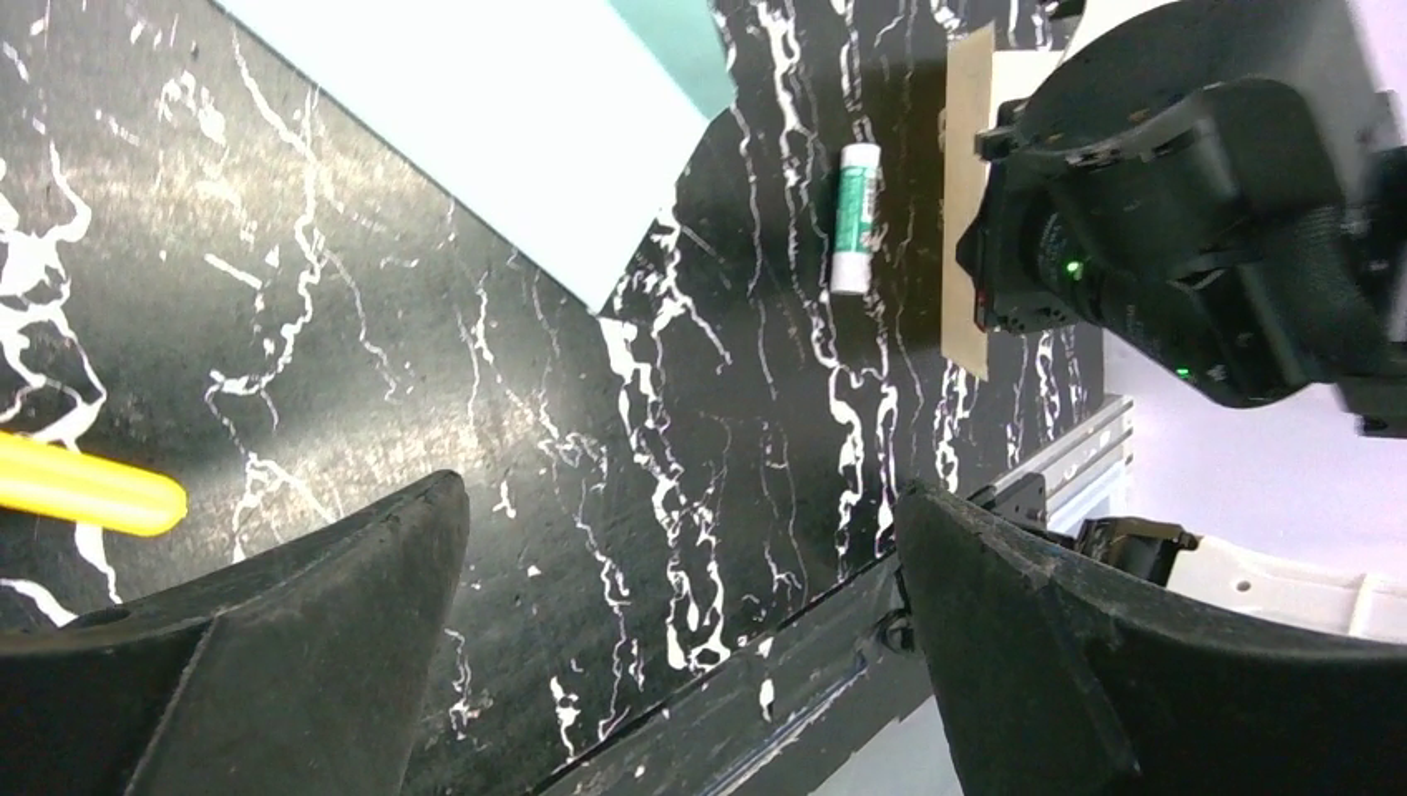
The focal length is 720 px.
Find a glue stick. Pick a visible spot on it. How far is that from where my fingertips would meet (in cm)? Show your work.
Where the fingertips would meet: pixel (678, 490), depth ≈ 14.9 cm
Glue stick: pixel (861, 153), depth ≈ 39.5 cm
Ahead = object depth - fingertip depth = 39.5 - 14.9 = 24.6 cm
Right of the fingertips ≈ 9.7 cm
Down from the fingertips ≈ -15.7 cm
Distance = sqrt(ahead^2 + right^2 + down^2) = sqrt(24.6^2 + 9.7^2 + (-15.7)^2) = 30.8 cm
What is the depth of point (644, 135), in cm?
31.9
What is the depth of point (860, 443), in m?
0.445
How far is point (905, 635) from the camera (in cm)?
49.6
